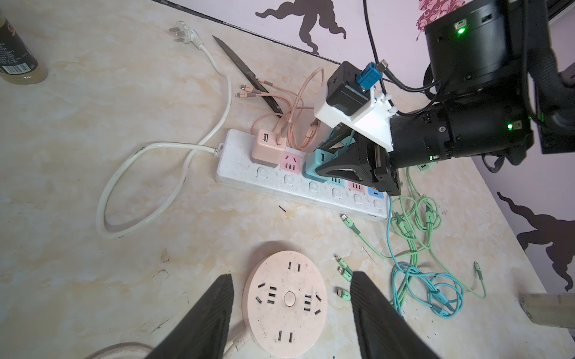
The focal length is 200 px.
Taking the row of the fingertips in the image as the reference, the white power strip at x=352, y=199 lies above it.
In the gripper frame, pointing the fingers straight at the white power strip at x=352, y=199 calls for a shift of 10.5cm right and 10.3cm down.
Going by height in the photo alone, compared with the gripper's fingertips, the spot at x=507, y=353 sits lower.
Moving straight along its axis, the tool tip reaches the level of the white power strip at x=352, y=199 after 21.8cm.
